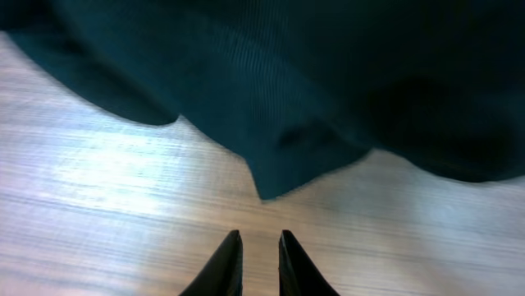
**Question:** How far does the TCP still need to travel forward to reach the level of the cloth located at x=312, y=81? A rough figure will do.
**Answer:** 8 cm.

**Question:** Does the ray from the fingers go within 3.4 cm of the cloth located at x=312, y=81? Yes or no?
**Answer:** No.

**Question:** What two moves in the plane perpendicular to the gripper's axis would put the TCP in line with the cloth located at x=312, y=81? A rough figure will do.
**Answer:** 3 cm to the right, then 4 cm up.

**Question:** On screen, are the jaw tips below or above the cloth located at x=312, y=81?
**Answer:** Below.

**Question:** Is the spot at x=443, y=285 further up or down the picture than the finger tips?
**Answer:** Down.

